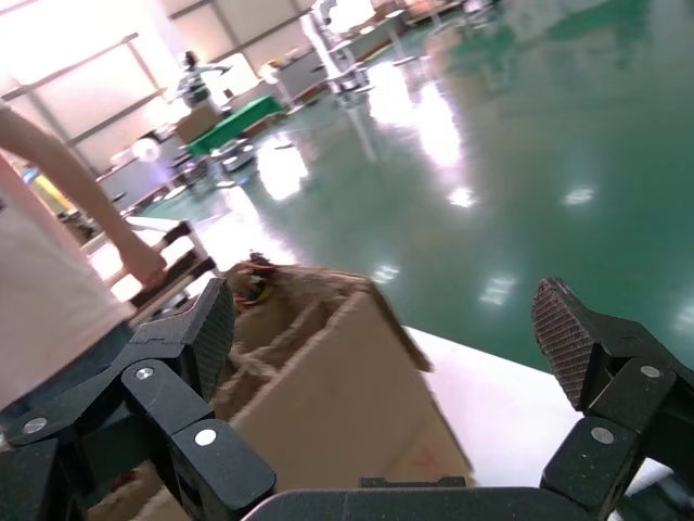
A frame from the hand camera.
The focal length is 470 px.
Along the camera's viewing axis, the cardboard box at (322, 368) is 0.36 meters out.
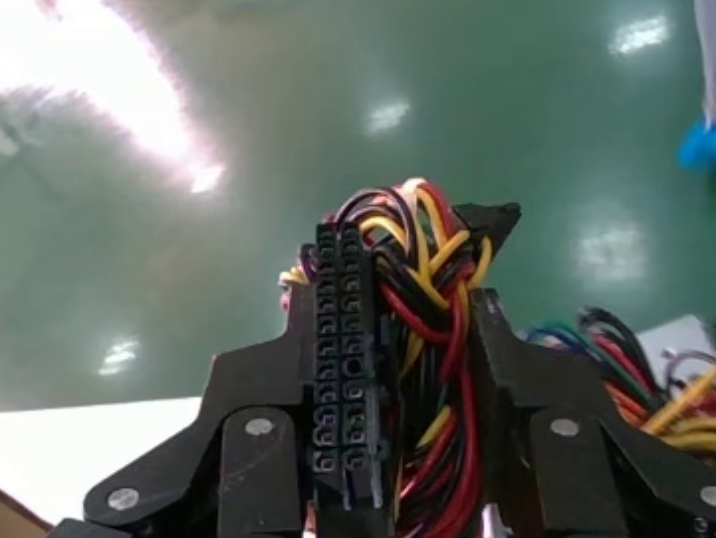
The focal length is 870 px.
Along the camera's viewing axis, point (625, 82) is 2.02 meters out.
